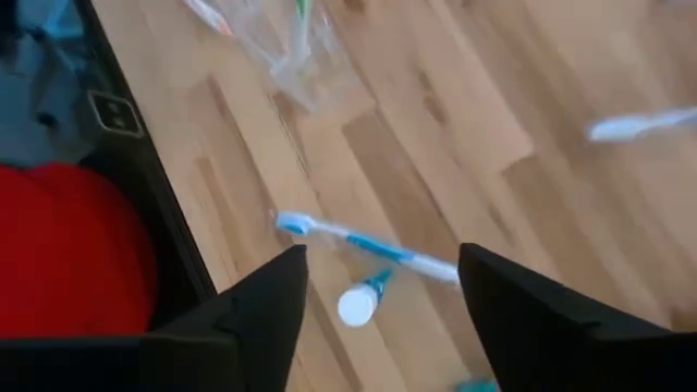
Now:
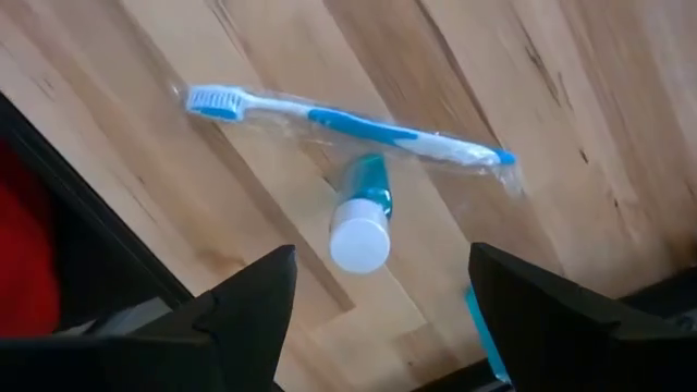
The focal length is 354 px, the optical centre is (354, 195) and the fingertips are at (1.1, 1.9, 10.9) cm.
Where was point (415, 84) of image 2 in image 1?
[416, 225]
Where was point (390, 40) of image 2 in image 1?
[402, 198]
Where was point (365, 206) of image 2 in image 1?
[366, 288]
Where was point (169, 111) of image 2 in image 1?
[265, 226]
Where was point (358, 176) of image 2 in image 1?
[371, 277]
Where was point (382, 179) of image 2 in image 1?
[383, 279]
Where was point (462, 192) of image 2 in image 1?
[446, 302]
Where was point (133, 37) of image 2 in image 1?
[256, 182]
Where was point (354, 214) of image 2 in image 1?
[357, 289]
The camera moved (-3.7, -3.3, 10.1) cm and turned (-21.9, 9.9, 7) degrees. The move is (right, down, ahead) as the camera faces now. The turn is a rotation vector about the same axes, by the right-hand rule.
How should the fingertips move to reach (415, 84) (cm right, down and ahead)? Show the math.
Same point in image 1: (416, 225)
Lens distortion: small
Without the rotation = (416, 225) rotated by (21.9, -9.9, -7) degrees = (350, 83)
Shift in x = 350 − 415 = -65 px
Pixels from centre = 350 − 354 = -4 px
Depth = (focal length × move right − pixels from centre × move ahead) / shift = (354 × (-3.7) − (-4) × 10.1) / (-65) = (-1309.8 − (-40.4)) / (-65) = -1269.4 / (-65) = 19.5 cm
Right of the camera = (x − centre x) × depth / focal length = (415 − 354) × 19.5 / 354 = 3.4 cm
Down from the camera = (y − centre y) × depth / focal length = (84 − 195) × 19.5 / 354 = -6.1 cm
Offset = (right, down, depth) − fingertips = (3.4, -6.1, 19.5) − (1.1, 1.9, 10.9) = (2.3, -8.0, 8.6) cm
Would closing now pinch that exact spot? no
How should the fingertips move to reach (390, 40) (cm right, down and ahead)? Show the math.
Same point in image 1: (402, 198)
Lens distortion: small
Without the rotation = (402, 198) rotated by (21.9, -9.9, -7) degrees = (332, 54)
Shift in x = 332 − 390 = -58 px
Pixels from centre = 332 − 354 = -22 px
Depth = (focal length × move right − pixels from centre × move ahead) / shift = (354 × (-3.7) − (-22) × 10.1) / (-58) = (-1309.8 − (-222.2)) / (-58) = -1087.6 / (-58) = 18.8 cm
Right of the camera = (x − centre x) × depth / focal length = (390 − 354) × 18.8 / 354 = 1.9 cm
Down from the camera = (y − centre y) × depth / focal length = (40 − 195) × 18.8 / 354 = -8.2 cm
Offset = (right, down, depth) − fingertips = (1.9, -8.2, 18.8) − (1.1, 1.9, 10.9) = (0.8, -10.1, 7.9) cm
Would closing now pinch that exact spot? no
